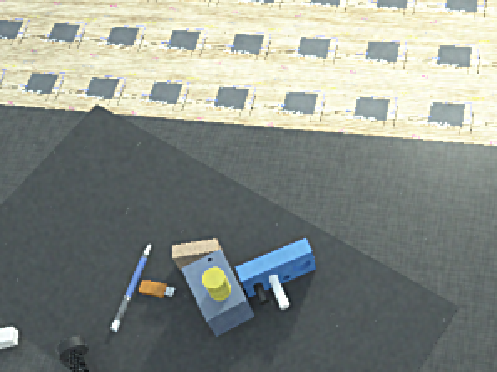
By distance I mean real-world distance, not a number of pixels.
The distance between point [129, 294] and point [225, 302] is 0.16 m.
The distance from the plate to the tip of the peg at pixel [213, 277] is 0.04 m.
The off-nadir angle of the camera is 34°.
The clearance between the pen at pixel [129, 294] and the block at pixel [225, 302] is 0.08 m.
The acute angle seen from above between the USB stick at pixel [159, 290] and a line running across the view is 16°.
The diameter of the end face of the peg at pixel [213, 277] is 0.03 m.
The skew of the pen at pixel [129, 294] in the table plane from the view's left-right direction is 71°.
